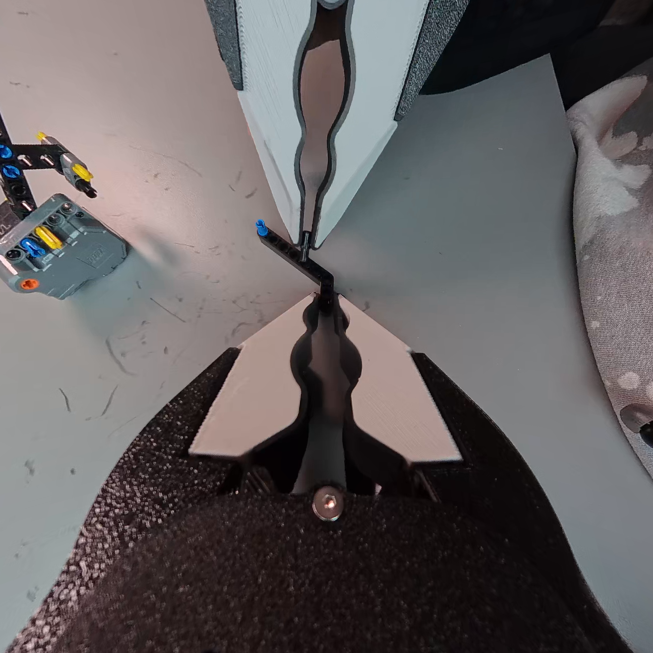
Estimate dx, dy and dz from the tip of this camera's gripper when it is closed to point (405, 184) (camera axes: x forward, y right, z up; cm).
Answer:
(2.1, 5.0, 7.6)

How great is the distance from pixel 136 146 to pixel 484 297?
245mm

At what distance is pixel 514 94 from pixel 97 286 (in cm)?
29.7

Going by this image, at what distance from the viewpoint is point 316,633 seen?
3.8 centimetres

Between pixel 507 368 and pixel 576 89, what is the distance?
0.24m

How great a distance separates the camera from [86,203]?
0.583 feet

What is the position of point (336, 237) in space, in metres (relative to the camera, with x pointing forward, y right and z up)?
(0.167, 0.006, 0.054)

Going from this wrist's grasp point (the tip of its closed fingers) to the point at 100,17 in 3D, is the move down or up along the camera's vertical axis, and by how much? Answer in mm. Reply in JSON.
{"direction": "up", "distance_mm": 229}

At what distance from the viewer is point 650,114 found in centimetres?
16.0

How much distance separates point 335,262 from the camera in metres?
0.16

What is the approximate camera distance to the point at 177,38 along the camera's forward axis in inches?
8.19

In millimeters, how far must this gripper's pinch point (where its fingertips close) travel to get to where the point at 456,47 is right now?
182

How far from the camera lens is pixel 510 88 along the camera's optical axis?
187mm

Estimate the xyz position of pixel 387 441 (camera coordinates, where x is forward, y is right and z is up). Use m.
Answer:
(0.067, 0.015, -0.028)

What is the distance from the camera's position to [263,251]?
166 mm

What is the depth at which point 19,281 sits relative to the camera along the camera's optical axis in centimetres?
13.0

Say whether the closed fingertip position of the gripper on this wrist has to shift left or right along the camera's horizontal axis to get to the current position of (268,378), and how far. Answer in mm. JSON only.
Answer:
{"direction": "left", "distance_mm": 18}

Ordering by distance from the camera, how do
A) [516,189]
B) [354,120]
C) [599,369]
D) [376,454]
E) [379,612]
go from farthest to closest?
[516,189]
[599,369]
[354,120]
[376,454]
[379,612]

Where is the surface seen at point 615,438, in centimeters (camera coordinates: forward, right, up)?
(13.5, 14.3, -5.5)

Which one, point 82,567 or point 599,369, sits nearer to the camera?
point 82,567

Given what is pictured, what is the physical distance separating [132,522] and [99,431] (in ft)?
0.41

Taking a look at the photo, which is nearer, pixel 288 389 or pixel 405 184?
pixel 288 389

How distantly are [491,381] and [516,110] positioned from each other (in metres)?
0.18

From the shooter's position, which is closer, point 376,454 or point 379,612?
point 379,612

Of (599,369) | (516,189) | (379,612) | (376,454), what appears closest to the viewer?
(379,612)

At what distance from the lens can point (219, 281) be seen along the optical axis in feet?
0.53

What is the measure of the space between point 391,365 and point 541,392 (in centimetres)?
10.5
